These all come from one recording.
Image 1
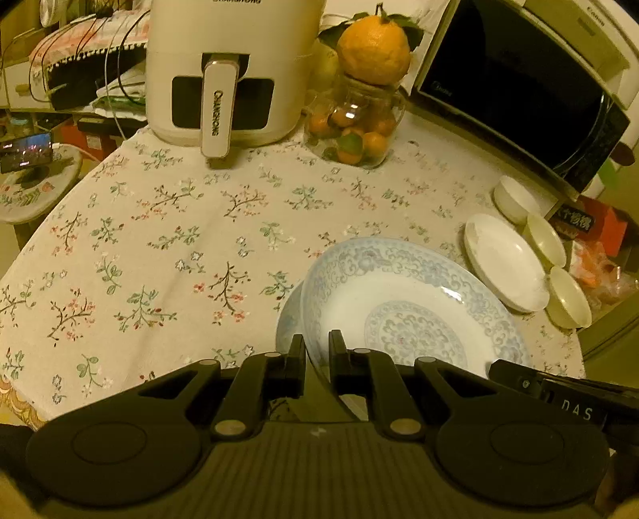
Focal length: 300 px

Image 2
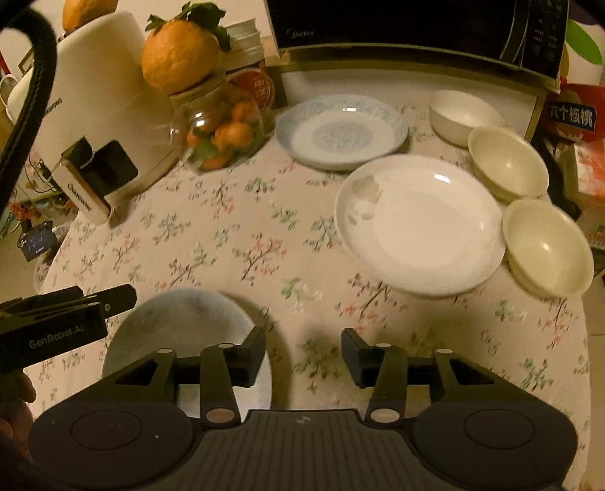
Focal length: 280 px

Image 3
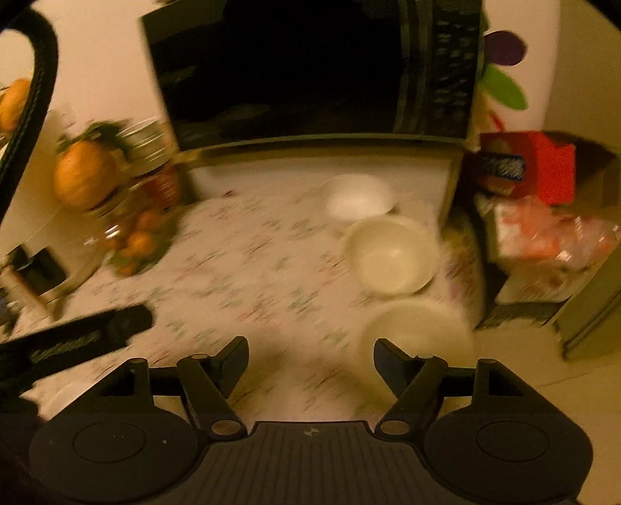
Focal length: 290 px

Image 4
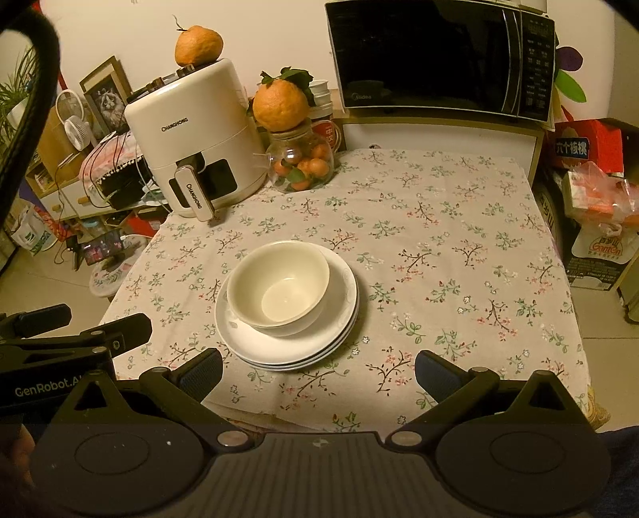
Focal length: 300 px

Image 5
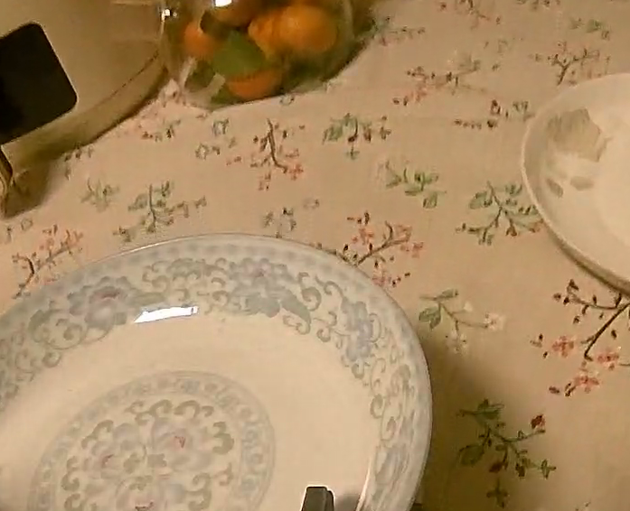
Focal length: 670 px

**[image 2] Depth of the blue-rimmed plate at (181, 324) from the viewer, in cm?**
24.2

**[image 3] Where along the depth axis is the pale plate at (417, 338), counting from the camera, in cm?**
29.3

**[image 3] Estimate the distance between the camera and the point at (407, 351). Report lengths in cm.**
29.1

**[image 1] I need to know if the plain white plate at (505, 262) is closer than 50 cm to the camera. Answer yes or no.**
Yes.

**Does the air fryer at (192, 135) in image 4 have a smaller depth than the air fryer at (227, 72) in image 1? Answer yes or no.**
No.

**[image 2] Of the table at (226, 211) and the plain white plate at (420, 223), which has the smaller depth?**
plain white plate

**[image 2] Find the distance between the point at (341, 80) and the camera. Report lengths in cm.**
39.4

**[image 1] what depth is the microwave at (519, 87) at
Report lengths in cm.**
35.0

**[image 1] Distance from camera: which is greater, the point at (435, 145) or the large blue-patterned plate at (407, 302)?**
point at (435, 145)

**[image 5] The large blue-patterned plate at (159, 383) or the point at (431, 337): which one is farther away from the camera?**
point at (431, 337)

